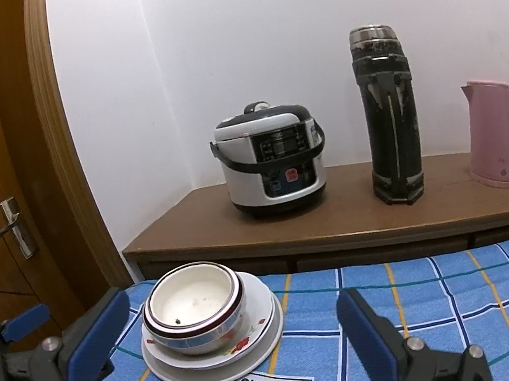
To pick up the rice cooker, how wide is it across (centimetres)?

21.0 cm wide.

Which has more distance from the camera: the rice cooker or the blue checked cloth?

The rice cooker is the farther one.

